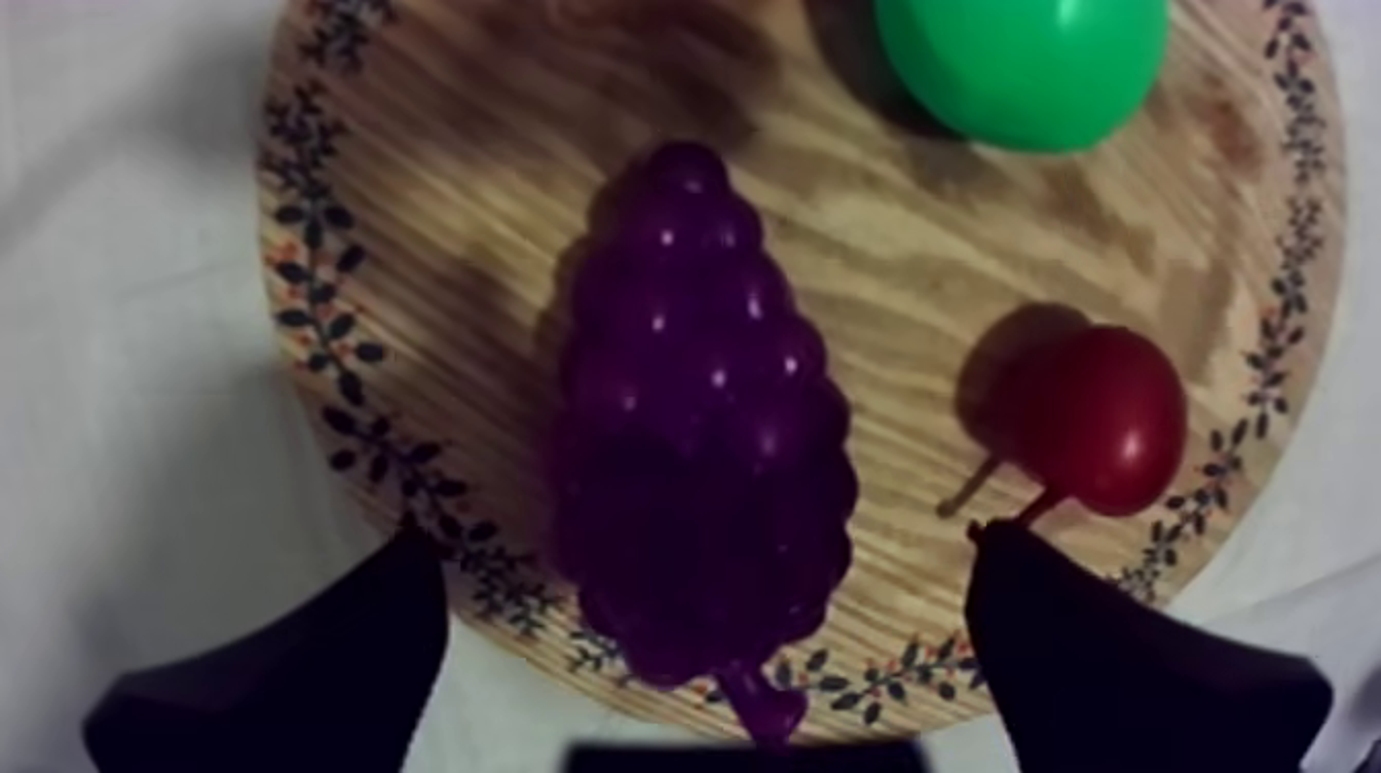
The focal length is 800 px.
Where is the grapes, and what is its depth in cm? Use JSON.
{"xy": [710, 434], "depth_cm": 15.6}
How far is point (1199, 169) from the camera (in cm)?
19.8
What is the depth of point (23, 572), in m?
0.202
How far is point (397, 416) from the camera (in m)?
0.191
